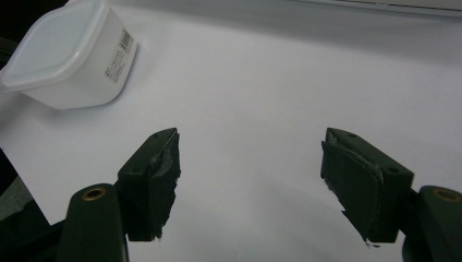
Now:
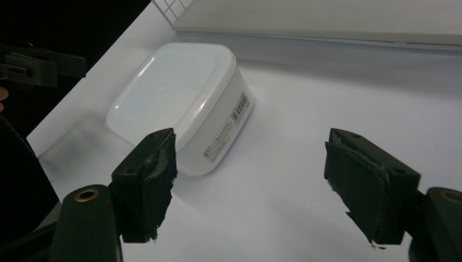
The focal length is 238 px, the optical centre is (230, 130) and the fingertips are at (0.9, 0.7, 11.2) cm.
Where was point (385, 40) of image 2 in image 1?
[365, 1]
